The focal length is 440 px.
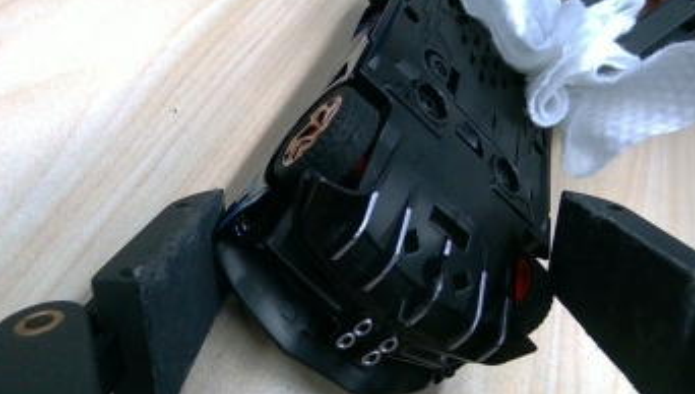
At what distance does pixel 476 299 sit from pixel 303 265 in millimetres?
31

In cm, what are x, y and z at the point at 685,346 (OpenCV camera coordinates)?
(4.7, 2.1, 6.1)

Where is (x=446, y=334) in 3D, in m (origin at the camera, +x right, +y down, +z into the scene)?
(0.017, 0.024, 0.078)

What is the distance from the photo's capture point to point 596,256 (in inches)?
3.07

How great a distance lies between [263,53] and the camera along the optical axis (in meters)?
0.138

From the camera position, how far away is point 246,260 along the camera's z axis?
0.271 ft

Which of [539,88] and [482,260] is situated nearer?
[482,260]

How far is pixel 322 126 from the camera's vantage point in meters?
0.075

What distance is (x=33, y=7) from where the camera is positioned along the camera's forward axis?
117mm

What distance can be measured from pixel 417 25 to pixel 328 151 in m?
0.042

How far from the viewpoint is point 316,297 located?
0.080 meters

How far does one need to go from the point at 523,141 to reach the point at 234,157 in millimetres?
73

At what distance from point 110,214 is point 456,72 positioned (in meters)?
0.085

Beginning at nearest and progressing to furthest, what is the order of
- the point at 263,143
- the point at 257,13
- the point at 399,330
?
1. the point at 399,330
2. the point at 263,143
3. the point at 257,13

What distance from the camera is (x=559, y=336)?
0.133m

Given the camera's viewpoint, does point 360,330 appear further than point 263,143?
No

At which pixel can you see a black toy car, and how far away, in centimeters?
[409, 195], 7.7 centimeters

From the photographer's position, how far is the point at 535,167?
0.331 feet
